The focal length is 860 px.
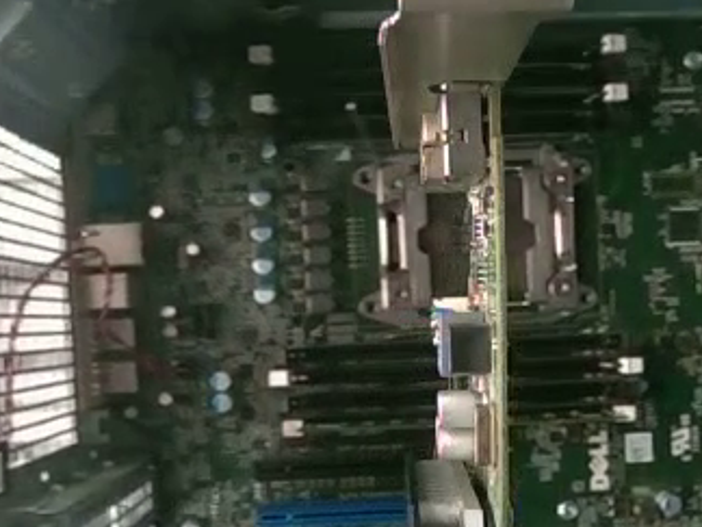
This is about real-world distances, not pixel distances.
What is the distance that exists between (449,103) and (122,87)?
0.270 metres

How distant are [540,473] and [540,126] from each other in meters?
0.151

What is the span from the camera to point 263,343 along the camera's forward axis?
0.372 m

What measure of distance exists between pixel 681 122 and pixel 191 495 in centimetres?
27.0

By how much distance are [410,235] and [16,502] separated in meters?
0.185

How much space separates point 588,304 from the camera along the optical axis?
14.43 inches

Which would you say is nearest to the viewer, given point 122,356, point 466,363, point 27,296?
point 466,363

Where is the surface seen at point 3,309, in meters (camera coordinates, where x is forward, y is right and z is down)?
(0.279, -0.110, 0.015)

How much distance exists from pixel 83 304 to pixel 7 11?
0.433 ft

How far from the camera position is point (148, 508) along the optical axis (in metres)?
0.355

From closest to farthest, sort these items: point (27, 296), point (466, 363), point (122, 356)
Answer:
point (466, 363)
point (27, 296)
point (122, 356)

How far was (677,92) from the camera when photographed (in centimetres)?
37.2

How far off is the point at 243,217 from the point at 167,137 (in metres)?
0.047

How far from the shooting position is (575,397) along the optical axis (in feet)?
1.185

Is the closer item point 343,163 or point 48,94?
point 48,94

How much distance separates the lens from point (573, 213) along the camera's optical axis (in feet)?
1.216

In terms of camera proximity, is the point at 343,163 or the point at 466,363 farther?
the point at 343,163

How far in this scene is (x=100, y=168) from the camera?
37.2 cm

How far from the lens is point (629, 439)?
362 mm

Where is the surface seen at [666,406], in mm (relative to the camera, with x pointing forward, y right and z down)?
(363, 139, 63)

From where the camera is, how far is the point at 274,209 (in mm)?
376

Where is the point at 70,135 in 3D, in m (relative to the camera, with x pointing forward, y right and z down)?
(0.350, -0.109, -0.049)

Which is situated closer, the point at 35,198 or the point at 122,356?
the point at 35,198
